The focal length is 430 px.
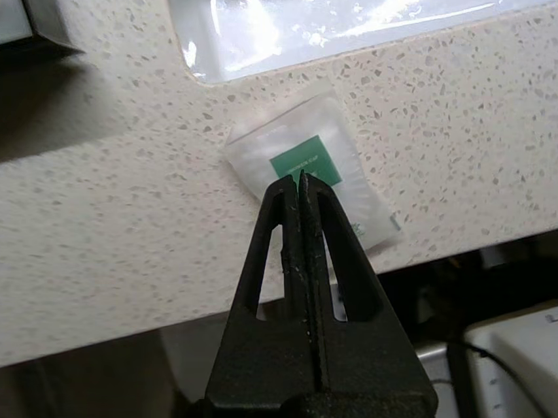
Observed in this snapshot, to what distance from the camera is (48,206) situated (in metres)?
0.232

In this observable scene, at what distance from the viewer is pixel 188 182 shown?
23.7 centimetres

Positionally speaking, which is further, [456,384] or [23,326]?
[456,384]

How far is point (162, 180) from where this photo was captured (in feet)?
0.773

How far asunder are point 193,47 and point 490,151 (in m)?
0.178

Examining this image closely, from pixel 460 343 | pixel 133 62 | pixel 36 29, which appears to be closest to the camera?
pixel 36 29

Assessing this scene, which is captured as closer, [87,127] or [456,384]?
[87,127]

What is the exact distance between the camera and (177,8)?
0.221 metres

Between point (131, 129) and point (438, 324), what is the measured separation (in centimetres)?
37.0

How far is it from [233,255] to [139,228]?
56mm

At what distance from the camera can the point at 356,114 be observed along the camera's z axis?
0.785 ft

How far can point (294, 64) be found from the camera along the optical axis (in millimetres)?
230

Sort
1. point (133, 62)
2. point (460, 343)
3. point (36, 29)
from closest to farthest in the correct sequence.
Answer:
point (36, 29), point (133, 62), point (460, 343)

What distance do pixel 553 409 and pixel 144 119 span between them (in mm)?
396

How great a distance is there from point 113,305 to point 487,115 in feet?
0.796

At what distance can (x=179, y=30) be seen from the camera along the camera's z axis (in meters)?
0.223

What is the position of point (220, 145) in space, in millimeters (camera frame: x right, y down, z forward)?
(-33, -35, 236)

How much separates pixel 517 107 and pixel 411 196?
0.255 feet

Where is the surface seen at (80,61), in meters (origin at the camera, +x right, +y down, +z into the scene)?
(-0.105, -0.078, 0.220)

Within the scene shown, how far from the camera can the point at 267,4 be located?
228 mm

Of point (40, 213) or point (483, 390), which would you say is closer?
point (40, 213)

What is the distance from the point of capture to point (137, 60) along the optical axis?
0.731 feet

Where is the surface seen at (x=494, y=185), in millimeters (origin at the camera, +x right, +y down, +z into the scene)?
(126, -14, 254)
